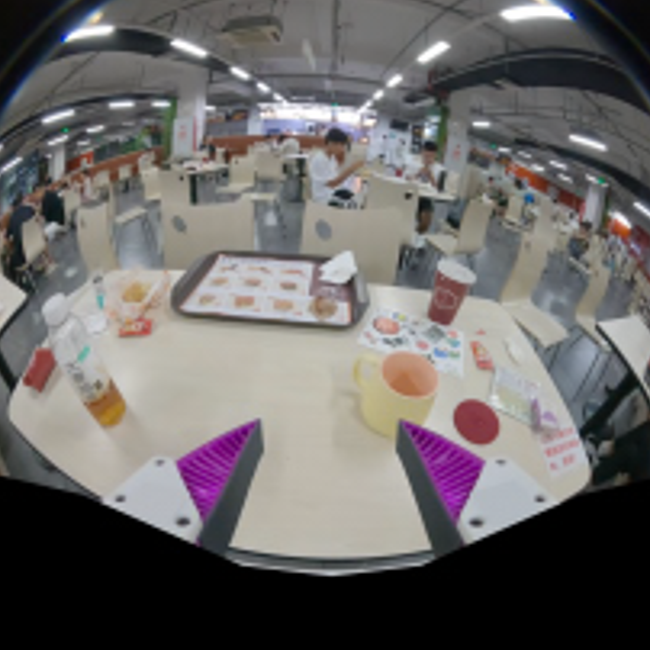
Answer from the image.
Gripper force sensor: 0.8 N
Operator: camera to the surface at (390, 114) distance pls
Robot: 599.7 centimeters
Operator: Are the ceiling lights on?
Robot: Yes, they are on.
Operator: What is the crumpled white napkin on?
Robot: The crumpled white napkin is on the serving tray.
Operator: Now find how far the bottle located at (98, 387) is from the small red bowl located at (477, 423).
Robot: 56.6 centimeters
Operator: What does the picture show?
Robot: A gripper with purple inner fingers faces a cafeteria table holding a tray, a bottle, a mug, a cup and some packets, with chairs and seated people behind.
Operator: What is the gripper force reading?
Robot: 0.8 N
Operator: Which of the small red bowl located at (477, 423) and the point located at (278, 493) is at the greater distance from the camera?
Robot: the small red bowl
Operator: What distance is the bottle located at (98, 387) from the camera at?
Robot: 27.3 centimeters
